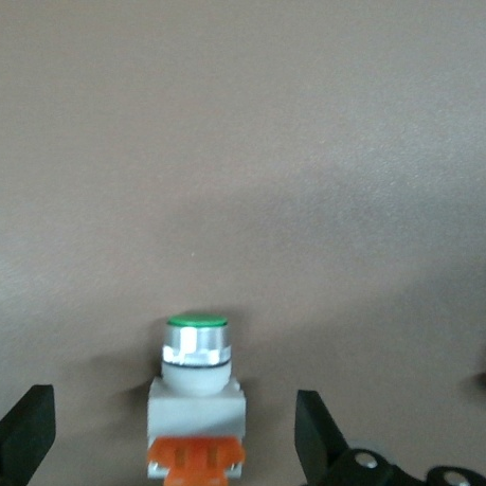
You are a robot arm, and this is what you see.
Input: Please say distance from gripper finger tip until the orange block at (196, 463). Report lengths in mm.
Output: Around 21 mm to the orange block at (196, 463).
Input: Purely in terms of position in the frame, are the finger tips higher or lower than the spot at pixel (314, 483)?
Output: The finger tips are higher in the frame.
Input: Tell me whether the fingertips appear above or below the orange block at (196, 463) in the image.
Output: The fingertips appear above the orange block at (196, 463) in the image.
